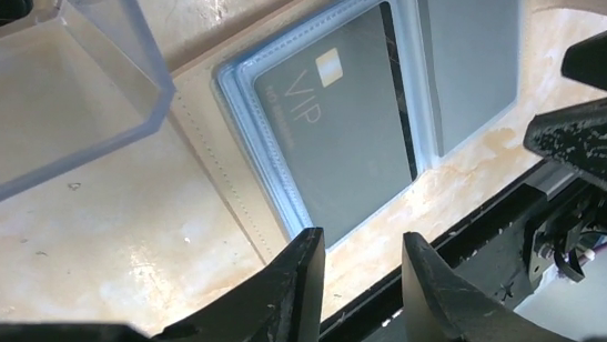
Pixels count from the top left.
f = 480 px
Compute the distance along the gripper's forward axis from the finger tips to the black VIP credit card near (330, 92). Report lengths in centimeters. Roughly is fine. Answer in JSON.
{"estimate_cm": 5}

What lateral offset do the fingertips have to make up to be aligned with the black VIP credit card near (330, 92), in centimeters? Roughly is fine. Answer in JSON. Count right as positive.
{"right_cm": -1}

